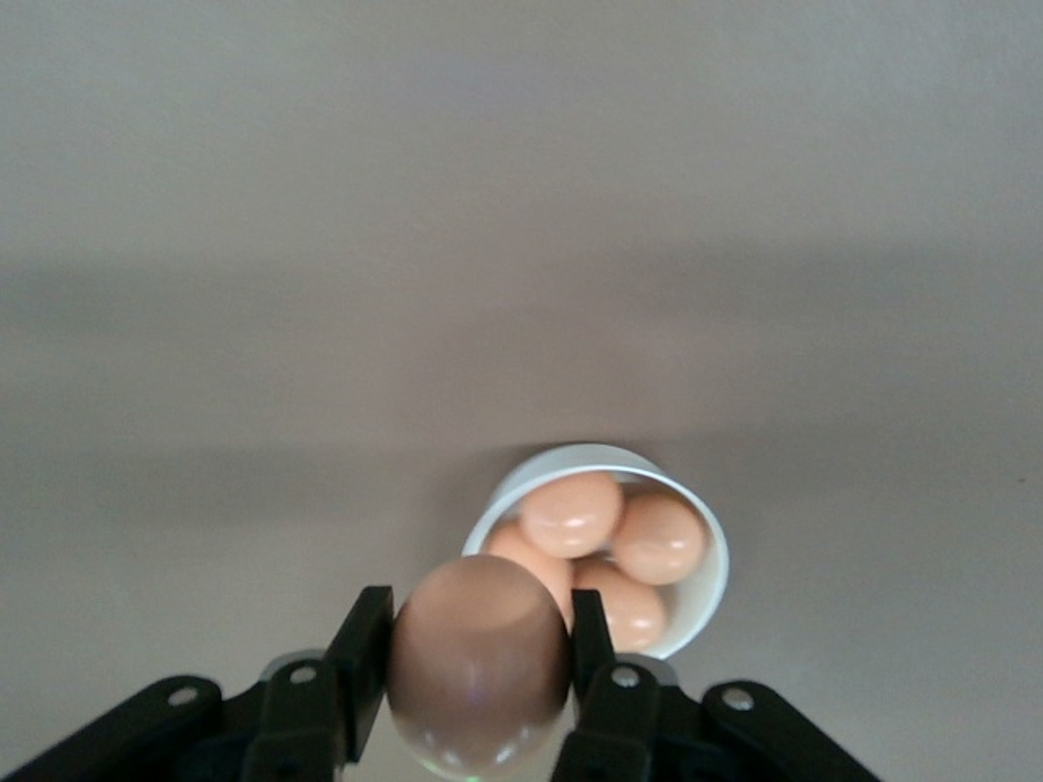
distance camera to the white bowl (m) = 0.29
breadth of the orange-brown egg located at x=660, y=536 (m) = 0.04
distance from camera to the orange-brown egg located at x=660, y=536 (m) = 0.27
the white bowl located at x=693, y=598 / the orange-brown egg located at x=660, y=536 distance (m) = 0.04
